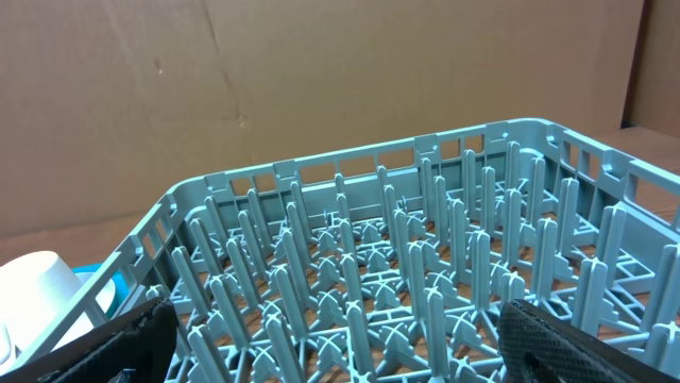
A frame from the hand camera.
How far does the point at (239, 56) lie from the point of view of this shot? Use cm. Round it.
54 cm
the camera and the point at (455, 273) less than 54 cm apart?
yes
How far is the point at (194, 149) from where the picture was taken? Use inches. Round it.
24 in
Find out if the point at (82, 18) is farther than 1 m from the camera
no
